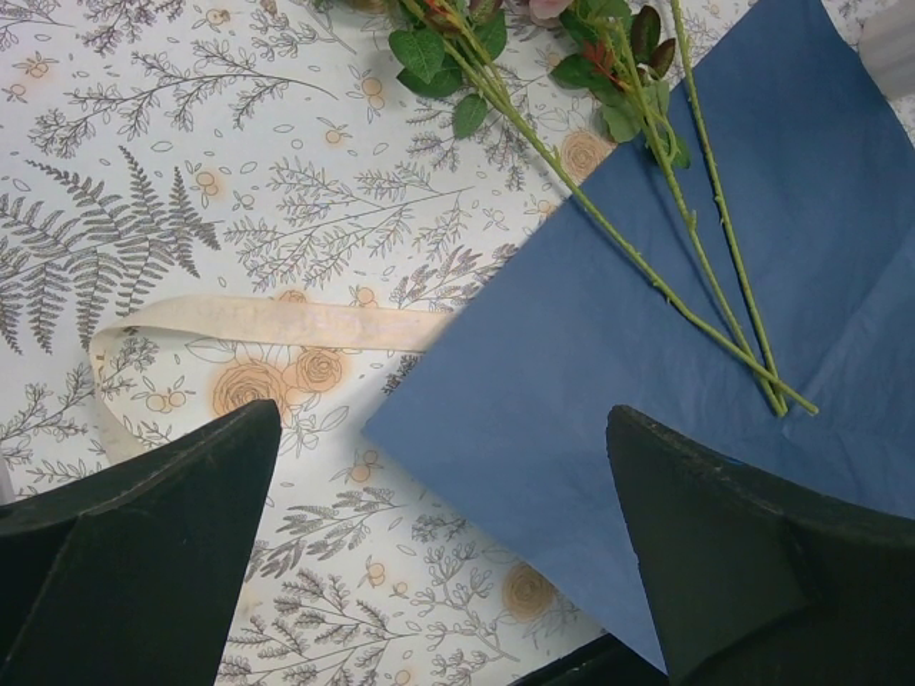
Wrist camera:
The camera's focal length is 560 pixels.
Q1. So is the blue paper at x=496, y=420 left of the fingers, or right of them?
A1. Right

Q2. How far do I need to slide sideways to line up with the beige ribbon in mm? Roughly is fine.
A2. Left 109 millimeters

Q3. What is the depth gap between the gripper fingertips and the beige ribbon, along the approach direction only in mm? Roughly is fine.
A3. Roughly 131 millimeters

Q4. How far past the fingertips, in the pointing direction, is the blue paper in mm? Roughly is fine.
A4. Roughly 112 millimeters

